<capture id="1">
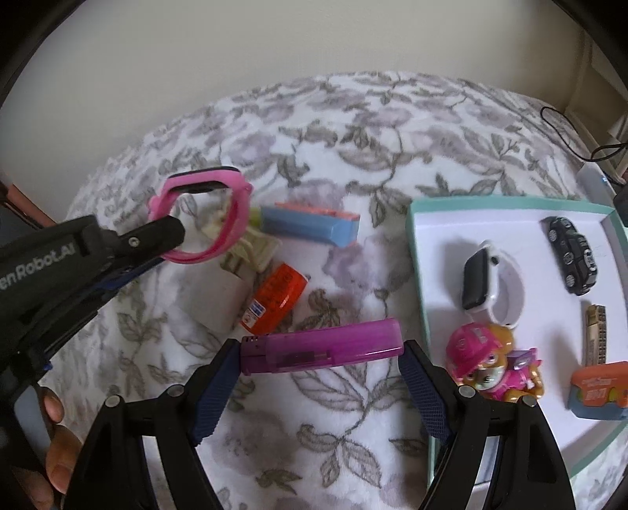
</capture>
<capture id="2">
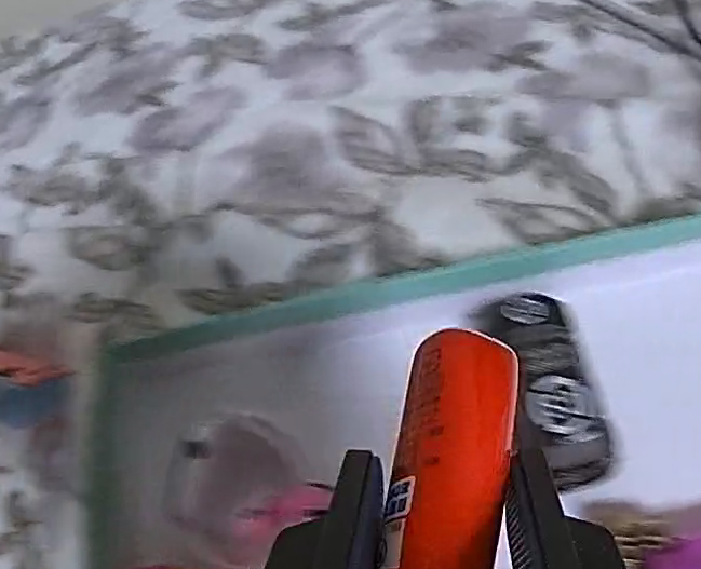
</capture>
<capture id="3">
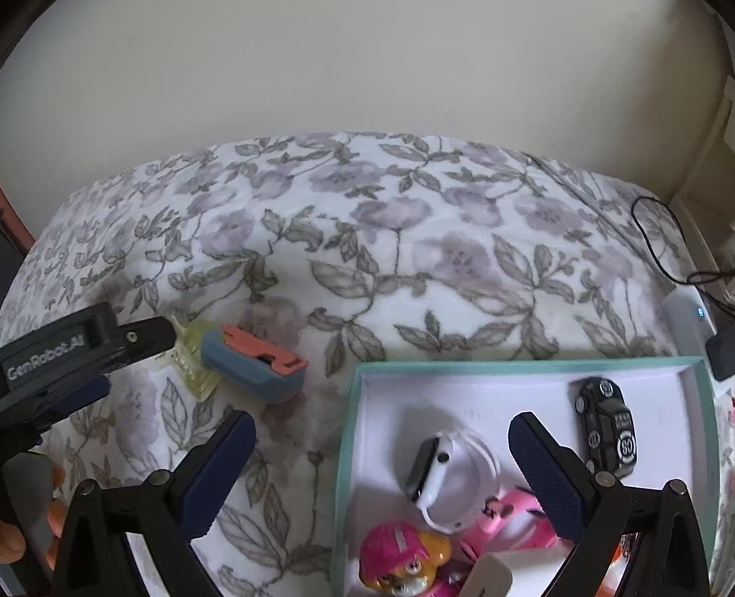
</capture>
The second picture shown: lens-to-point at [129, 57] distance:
16.2 inches.
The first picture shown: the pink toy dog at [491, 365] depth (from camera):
3.9 inches.
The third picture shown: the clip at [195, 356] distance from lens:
6.8 inches.
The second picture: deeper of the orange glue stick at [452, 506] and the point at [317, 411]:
The point at [317, 411].
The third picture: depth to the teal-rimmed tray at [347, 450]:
5.6 inches.
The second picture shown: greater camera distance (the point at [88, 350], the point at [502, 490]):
The point at [88, 350].
